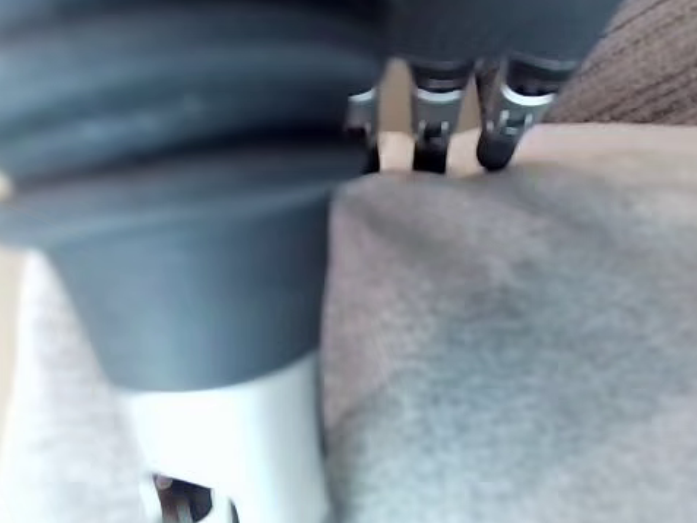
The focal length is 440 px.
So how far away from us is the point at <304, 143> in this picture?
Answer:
About 6.8 centimetres.
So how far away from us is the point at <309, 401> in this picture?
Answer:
About 9.2 centimetres.
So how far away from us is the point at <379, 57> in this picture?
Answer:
About 7.0 centimetres.
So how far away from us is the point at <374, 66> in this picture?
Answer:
About 7.0 centimetres.
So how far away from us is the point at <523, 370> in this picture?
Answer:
About 11.5 centimetres.
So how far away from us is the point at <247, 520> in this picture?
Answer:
About 9.2 centimetres.
